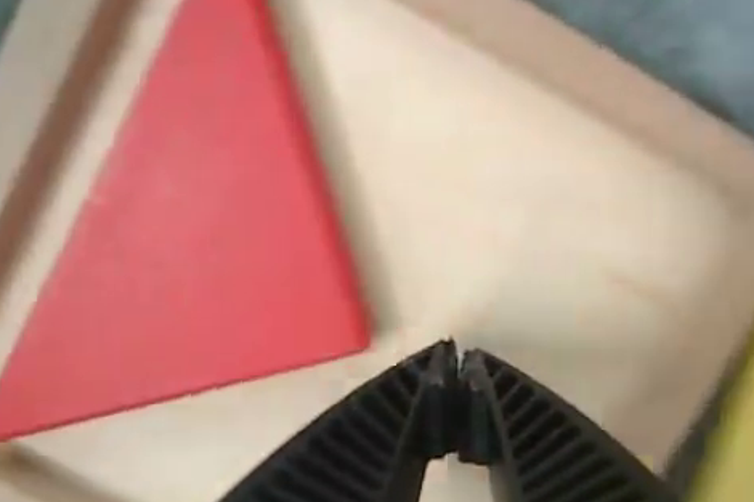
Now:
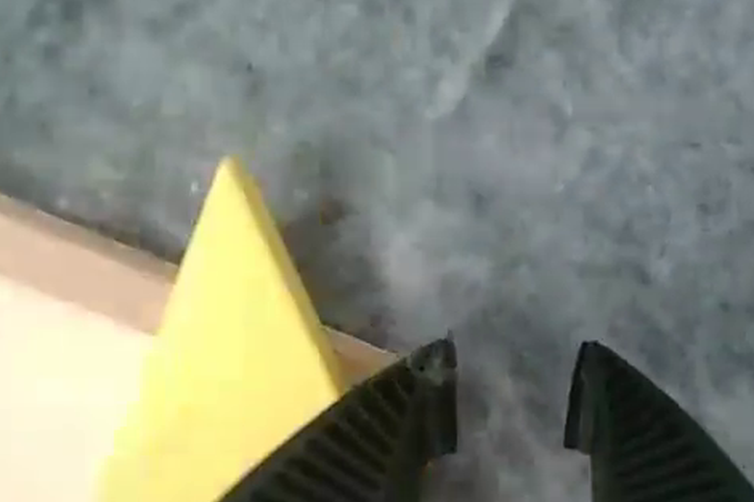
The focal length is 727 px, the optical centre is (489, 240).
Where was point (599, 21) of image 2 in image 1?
out of view
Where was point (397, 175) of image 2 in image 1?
out of view
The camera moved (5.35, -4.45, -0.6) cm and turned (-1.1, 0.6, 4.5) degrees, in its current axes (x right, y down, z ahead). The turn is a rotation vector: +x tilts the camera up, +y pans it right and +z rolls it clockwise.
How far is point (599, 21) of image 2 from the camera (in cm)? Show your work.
Match in image 1: out of view, so can't triangulate
Depth ~ 12.2 cm
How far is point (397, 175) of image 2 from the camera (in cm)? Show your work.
Match in image 1: out of view, so can't triangulate
Depth ~ 12.5 cm
